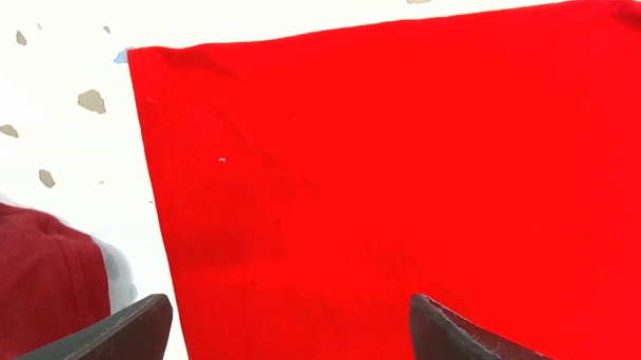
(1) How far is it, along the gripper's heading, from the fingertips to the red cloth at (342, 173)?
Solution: Estimated 137 millimetres.
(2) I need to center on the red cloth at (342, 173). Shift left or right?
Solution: right
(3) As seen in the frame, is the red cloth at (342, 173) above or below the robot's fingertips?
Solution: In the frame, the red cloth at (342, 173) is above the robot's fingertips.
